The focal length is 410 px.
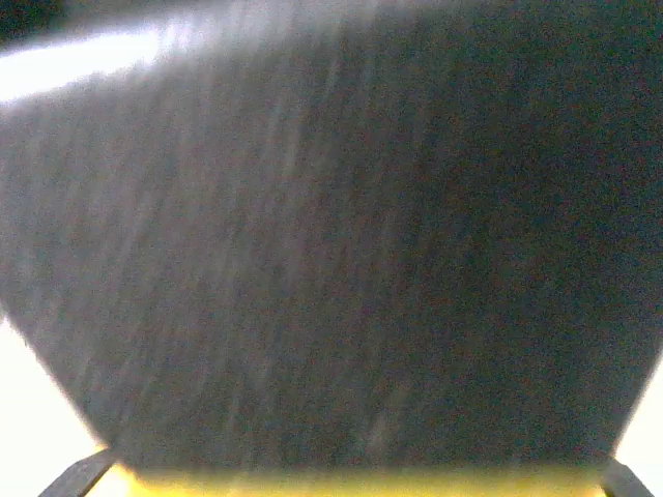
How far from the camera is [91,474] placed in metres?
0.06

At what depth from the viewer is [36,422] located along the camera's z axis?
0.750 feet

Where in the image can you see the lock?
(332, 238)

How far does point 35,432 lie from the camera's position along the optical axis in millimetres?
227
